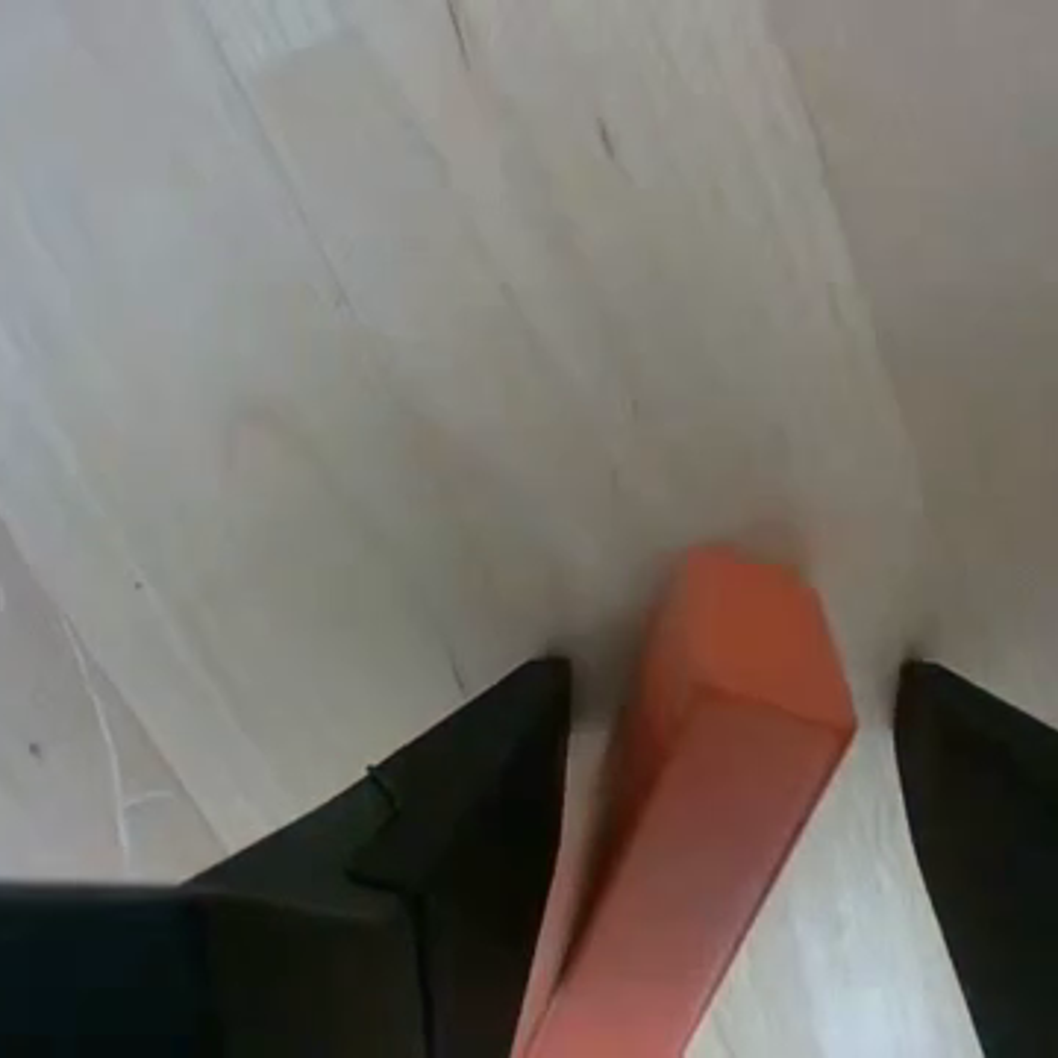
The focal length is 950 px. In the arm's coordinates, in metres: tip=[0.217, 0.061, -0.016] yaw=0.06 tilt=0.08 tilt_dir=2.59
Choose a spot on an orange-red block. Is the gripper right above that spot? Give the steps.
Orange-red block: pixel (742, 721)
Where the gripper would land: (737, 704)
Error right in the image ≈ 0.000 m
Error up in the image ≈ 0.011 m
Image right, in the arm's axes = (cos(yaw), sin(yaw)) = (cos(0.06), sin(0.06)) = (0.998, 0.060)
Image up, in the arm's axes = (-sin(yaw), cos(yaw)) = (-0.060, 0.998)
Move = error right · image right + error up · image up = 0.000 · (0.998, 0.060) + 0.011 · (-0.060, 0.998) = (-0.001, 0.011) m
Goal = tip + move = (0.217, 0.061) + (-0.001, 0.011) = (0.216, 0.072) m
Distance to move = √((-0.001)² + 0.011²) = 0.011 m
Lined up (within 0.02 m)? 0.011 < 0.02, so yes
